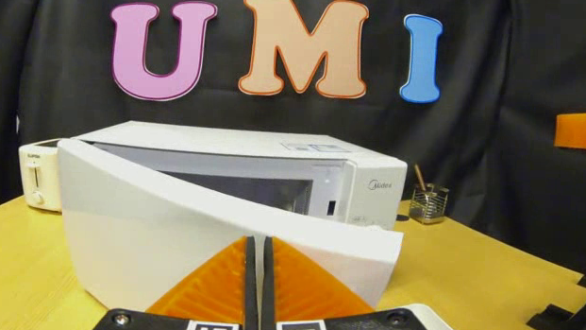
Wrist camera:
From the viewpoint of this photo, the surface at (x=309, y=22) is 68.2cm away.
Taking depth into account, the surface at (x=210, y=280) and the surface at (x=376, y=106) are 75.2cm apart.
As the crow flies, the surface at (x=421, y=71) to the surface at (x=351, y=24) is 25.7cm.
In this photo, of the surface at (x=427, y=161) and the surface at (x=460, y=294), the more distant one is the surface at (x=427, y=161).
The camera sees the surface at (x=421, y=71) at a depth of 77.3cm.
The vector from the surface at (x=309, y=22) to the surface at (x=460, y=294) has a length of 75.0cm.
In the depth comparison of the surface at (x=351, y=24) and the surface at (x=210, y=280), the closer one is the surface at (x=210, y=280).
